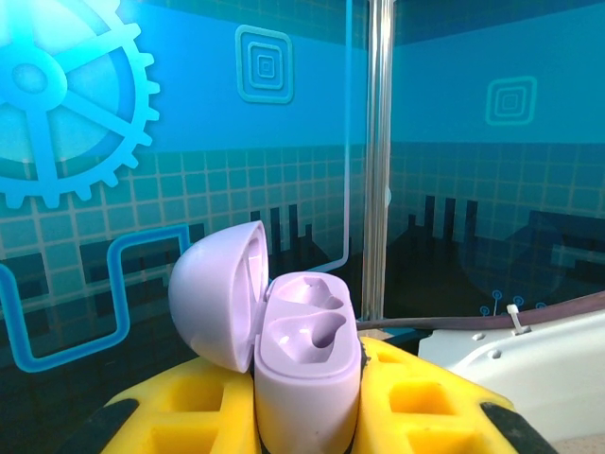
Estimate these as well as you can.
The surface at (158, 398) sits six centimetres from the camera.
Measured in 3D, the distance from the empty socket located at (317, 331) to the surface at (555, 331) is sixteen centimetres.
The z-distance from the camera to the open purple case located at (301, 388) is six centimetres.
